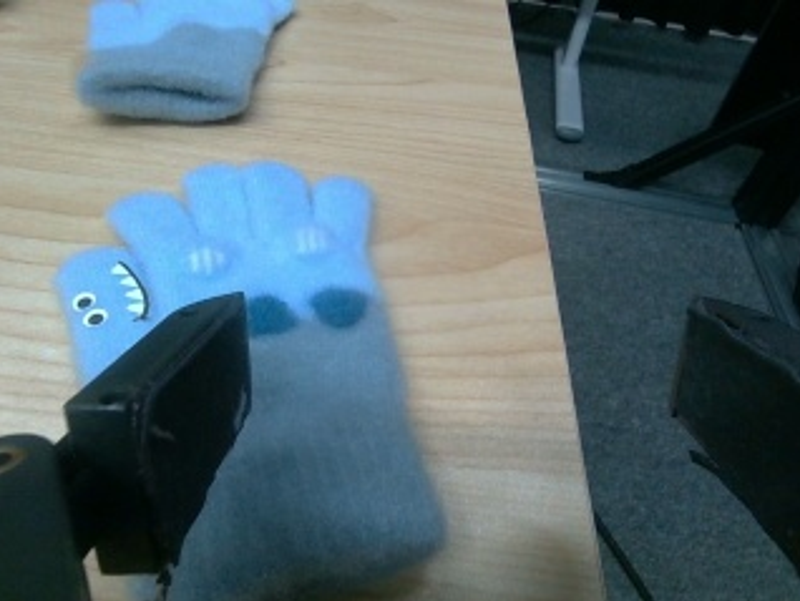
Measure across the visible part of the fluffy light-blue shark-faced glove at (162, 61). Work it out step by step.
Actual span ≈ 6.3 cm
Edges: (86, 61), (262, 61)
Span in pixels = 262 - 86 = 176 px
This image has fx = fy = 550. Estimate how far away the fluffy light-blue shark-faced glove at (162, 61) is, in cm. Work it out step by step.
Distance = focal length · actual span / span in pixels = 550 · 6.3 / 176 = 19.7 cm
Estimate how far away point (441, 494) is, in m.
0.120
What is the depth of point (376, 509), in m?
0.100
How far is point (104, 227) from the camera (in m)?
0.162
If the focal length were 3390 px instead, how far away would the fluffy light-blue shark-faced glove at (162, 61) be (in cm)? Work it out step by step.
Distance = focal length · actual span / span in pixels = 3390 · 6.3 / 176 = 121.3 cm
